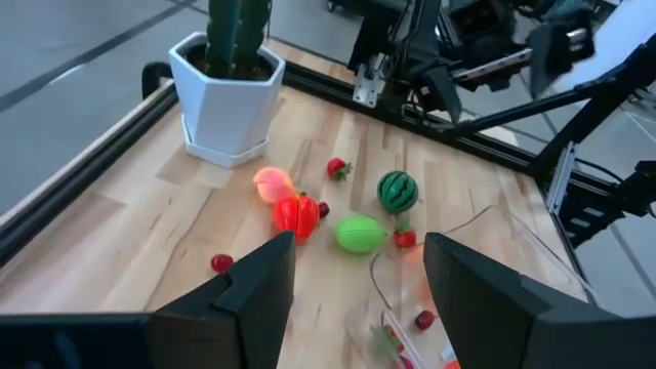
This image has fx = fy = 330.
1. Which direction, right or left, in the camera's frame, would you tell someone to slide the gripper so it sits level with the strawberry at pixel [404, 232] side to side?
right
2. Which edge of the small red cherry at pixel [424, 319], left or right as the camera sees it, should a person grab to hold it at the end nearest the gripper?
left
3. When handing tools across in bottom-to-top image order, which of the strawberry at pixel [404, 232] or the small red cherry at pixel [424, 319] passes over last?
the strawberry
